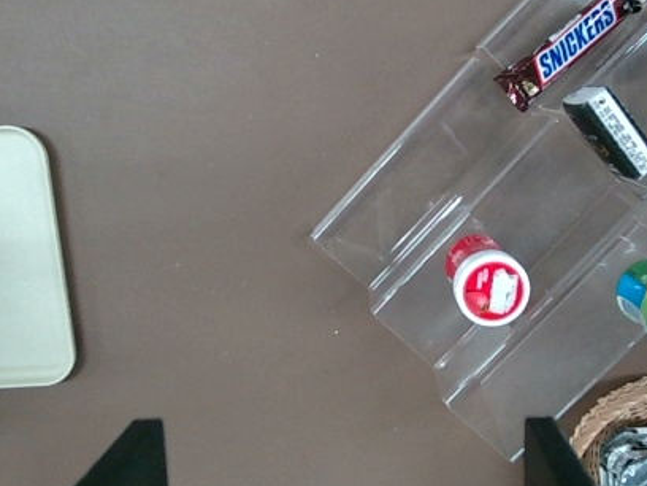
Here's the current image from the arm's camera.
Please estimate how far the spot at (59, 421) lies from the spot at (487, 135). (Unit: centimeters) Tell me briefly. The distance separating the spot at (59, 421) and the spot at (487, 135) is roughly 52.2cm.
Please estimate how far the spot at (13, 332) lies from the spot at (194, 54). (Unit: centimeters) Tell me briefly. The distance separating the spot at (13, 332) and the spot at (194, 54) is roughly 33.4cm.
Please estimate how far the spot at (421, 75) lies from the spot at (628, 2). (Unit: centimeters) Tell me briefly. The distance separating the spot at (421, 75) and the spot at (628, 2) is roughly 18.8cm.
Let me know the depth of the spot at (13, 332). (Unit: centimeters) Tell me briefly. The spot at (13, 332) is at a depth of 67.6cm.
